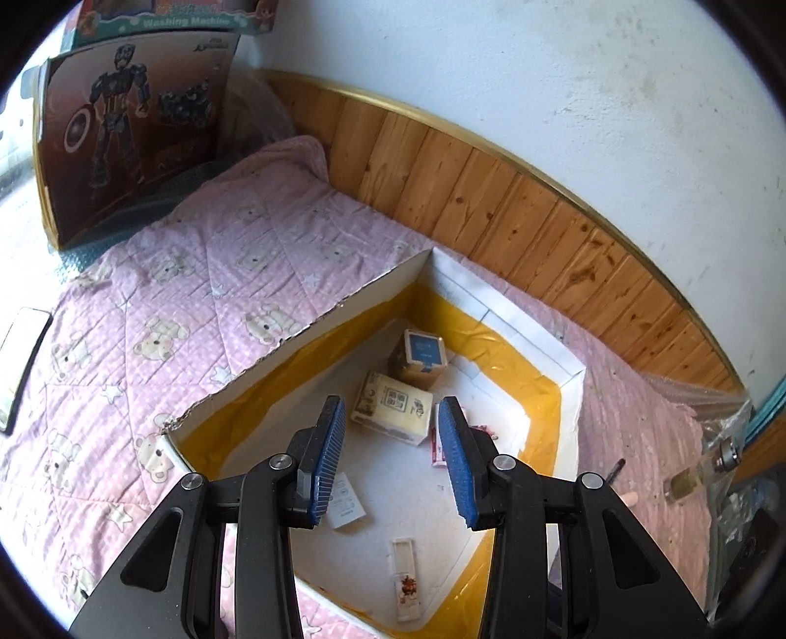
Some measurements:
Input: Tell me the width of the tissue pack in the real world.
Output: About 75 millimeters.
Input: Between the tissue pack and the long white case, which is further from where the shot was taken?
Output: The tissue pack.
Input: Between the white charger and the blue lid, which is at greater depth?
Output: The blue lid.
